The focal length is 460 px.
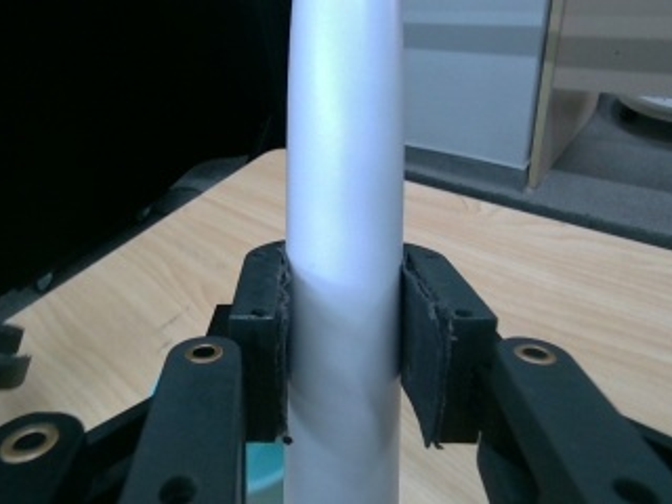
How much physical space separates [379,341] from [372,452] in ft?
0.07

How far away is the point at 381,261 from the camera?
0.299 ft

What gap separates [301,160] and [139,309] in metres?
0.37

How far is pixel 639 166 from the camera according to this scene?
146.2 centimetres

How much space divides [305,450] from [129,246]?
45.2cm

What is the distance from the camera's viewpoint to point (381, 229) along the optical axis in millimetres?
91

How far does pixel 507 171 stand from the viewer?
144.9 cm

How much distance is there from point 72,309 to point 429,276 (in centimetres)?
42.8

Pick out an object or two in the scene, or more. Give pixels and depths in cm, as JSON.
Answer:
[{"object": "white handle", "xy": [345, 261], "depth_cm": 8.9}]

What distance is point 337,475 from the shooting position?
0.299 ft

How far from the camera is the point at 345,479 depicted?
91mm

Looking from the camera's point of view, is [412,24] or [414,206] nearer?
[414,206]

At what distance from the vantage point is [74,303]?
424mm

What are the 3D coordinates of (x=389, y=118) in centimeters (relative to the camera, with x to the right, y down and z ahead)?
(1.0, -2.6, 9.0)

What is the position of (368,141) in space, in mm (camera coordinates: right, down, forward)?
(6, -21, 88)

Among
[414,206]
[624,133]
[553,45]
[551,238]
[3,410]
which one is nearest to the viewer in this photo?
[3,410]

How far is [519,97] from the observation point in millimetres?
1304

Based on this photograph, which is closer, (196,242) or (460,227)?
(460,227)
